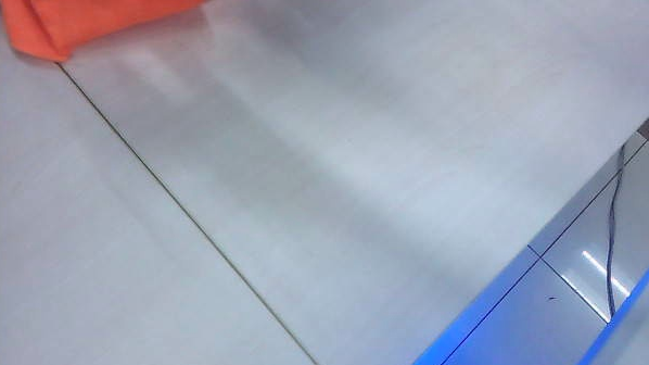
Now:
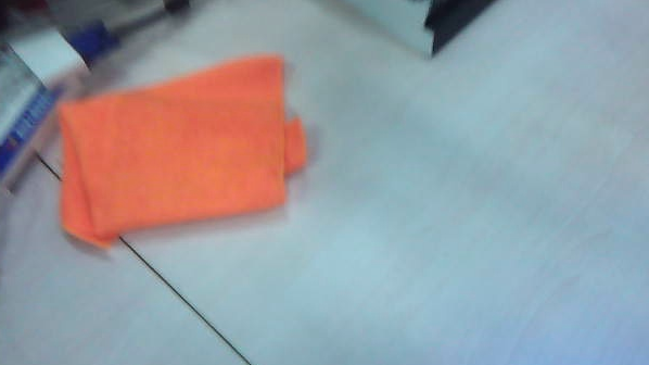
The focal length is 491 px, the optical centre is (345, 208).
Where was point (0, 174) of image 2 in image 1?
out of view
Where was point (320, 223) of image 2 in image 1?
[250, 99]
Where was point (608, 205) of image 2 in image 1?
[490, 125]
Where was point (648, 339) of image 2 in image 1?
[495, 225]
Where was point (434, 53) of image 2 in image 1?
out of view
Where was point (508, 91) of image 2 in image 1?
[431, 22]
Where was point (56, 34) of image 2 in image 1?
out of view
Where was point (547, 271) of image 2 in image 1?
[429, 165]
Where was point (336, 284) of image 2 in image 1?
[256, 148]
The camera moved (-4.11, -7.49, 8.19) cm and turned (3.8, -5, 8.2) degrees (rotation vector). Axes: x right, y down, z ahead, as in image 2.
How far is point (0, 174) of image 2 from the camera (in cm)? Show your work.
Match in image 1: out of view, so can't triangulate
Depth ≈ 39.0 cm
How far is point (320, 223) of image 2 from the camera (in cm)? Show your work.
Match in image 1: (250, 99)
Lens distortion: small
Corrected for the turn = (250, 99) rotated by (-3.8, 5, -8.2) degrees = (283, 145)
Parallax in y = 145 − 223 = -78 px
Pixels from centre = 145 − 208 = -63 px
Depth = (focal length × move down − pixels from centre × move ahead) ÷ parallax = (491 × (-7.49) − (-63) × 8.19) ÷ (-78) = (-3677.59 − (-515.97)) ÷ (-78) = -3161.62 ÷ (-78) = 40.5 cm
